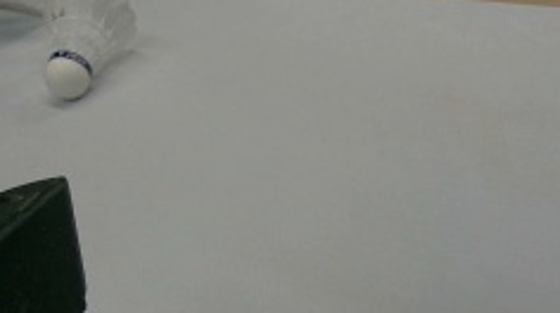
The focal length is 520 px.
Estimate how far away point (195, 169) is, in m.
0.255
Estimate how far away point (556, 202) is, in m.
0.211
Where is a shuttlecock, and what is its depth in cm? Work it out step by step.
Pixel: (91, 17)
Edges: (53, 34), (131, 34)
Size in the image = 131 - 53 = 78 px
True size ≈ 5.2 cm
Distance from the camera = focal length * true size / size in the image = 520 * 5.2 / 78 = 34.7 cm
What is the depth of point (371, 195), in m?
0.227
